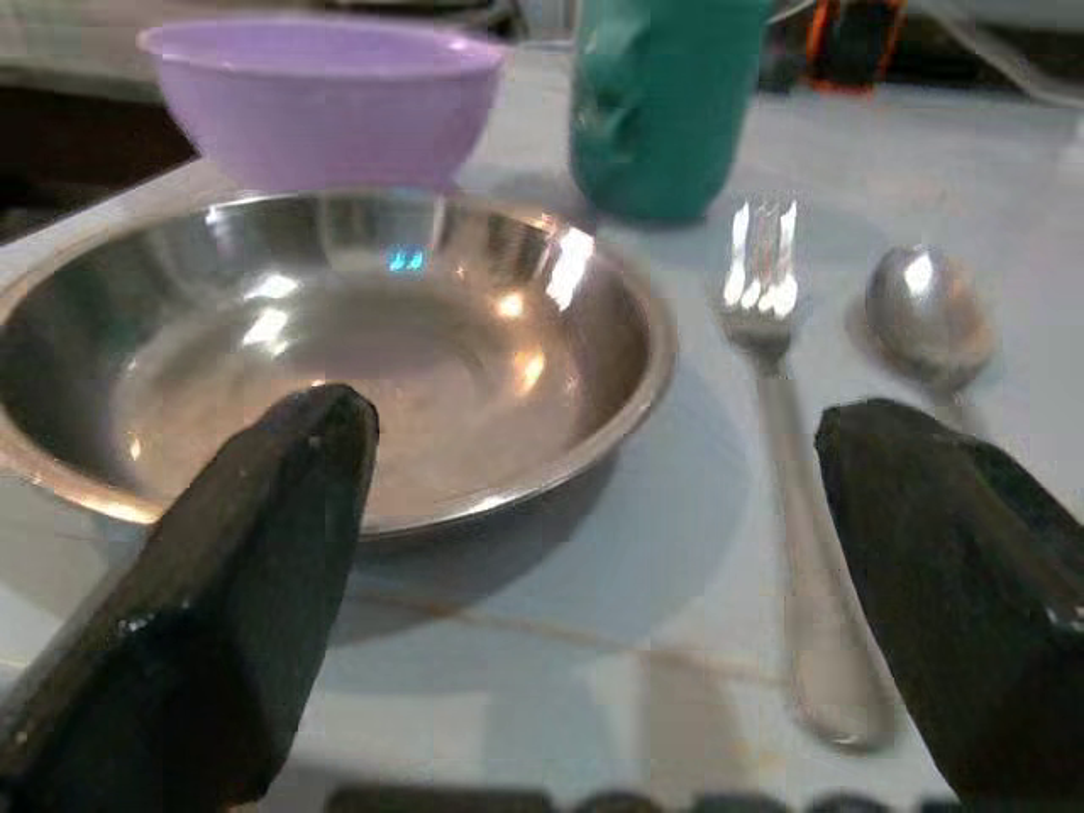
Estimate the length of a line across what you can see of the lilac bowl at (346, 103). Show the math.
Actual size ≈ 12.0 cm
Edges: (166, 103), (492, 103)
Size in the image = 492 − 166 = 326 px
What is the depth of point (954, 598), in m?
0.07
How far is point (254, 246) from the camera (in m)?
0.21
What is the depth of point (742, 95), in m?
0.28
